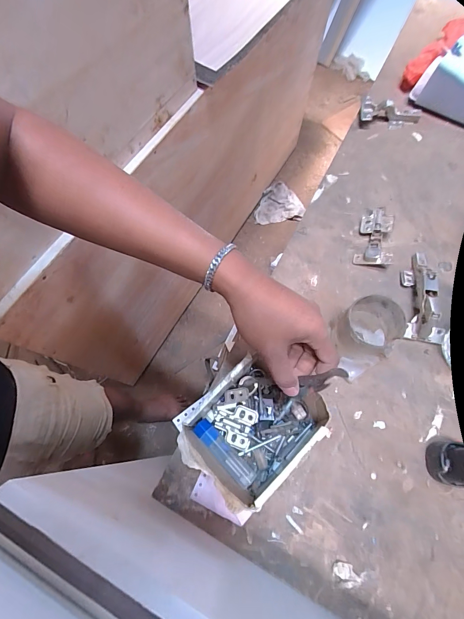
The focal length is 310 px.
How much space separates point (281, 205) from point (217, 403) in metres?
1.310

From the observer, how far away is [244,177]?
3.835ft

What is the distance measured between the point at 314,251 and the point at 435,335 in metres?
0.225

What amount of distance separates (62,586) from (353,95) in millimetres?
2442

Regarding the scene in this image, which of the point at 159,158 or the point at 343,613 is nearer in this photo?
the point at 343,613

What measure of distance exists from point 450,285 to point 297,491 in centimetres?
39.7

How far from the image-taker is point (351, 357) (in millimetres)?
456

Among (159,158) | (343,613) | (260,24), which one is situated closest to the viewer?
(343,613)

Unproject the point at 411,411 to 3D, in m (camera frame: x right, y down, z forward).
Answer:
(0.253, 0.144, 0.442)

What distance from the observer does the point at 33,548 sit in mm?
216

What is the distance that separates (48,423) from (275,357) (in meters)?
0.375

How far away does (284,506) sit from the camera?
405 millimetres

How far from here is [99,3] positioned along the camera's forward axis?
435mm

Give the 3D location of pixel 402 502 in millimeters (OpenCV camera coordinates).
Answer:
(220, 248, 404)

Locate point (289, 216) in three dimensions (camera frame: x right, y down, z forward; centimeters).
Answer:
(28.3, -45.7, 153.7)

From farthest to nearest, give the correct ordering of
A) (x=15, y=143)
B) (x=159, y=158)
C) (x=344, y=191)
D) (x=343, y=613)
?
(x=159, y=158)
(x=344, y=191)
(x=343, y=613)
(x=15, y=143)

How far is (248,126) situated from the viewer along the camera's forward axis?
97.3 cm

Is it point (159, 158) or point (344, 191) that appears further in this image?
point (159, 158)

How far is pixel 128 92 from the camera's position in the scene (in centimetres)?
51.8

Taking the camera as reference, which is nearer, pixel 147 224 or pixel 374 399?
pixel 147 224

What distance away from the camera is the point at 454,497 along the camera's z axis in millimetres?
403

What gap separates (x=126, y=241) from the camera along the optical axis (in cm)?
29.9

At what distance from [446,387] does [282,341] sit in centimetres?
31.2
